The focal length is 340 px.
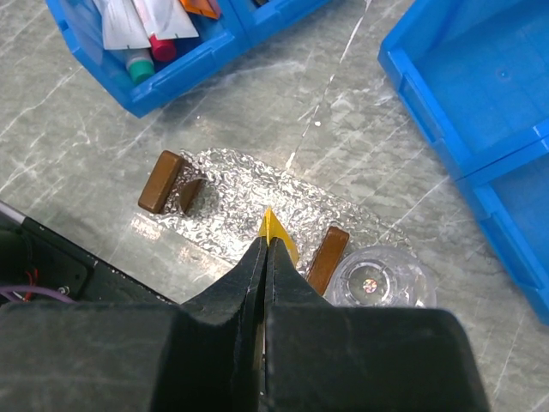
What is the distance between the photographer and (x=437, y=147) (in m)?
0.33

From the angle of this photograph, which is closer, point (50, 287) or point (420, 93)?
point (420, 93)

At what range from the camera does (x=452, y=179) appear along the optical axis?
357 millimetres

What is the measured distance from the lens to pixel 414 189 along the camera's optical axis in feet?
1.19

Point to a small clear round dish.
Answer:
(373, 283)

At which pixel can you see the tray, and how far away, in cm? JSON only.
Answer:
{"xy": [223, 202], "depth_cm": 38.8}

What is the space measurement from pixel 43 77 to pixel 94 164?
0.14 meters

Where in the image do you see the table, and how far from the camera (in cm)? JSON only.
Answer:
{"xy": [51, 154], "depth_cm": 42.7}

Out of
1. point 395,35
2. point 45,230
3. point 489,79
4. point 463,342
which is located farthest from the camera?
point 45,230

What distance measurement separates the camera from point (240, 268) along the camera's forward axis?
0.10 meters

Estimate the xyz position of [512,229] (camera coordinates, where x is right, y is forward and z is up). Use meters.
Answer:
(0.203, 0.293, -0.022)

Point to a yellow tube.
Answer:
(276, 233)

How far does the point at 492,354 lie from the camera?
334mm

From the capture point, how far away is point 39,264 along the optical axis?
1.325ft

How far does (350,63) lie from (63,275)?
41.9 cm

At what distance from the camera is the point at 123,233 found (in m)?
0.40

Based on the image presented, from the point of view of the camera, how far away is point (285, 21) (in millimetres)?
366

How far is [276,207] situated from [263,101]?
0.12 m

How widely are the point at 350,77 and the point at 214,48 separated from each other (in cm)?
15.4

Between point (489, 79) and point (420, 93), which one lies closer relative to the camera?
point (420, 93)

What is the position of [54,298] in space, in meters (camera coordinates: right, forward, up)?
(-0.269, 0.397, -0.112)
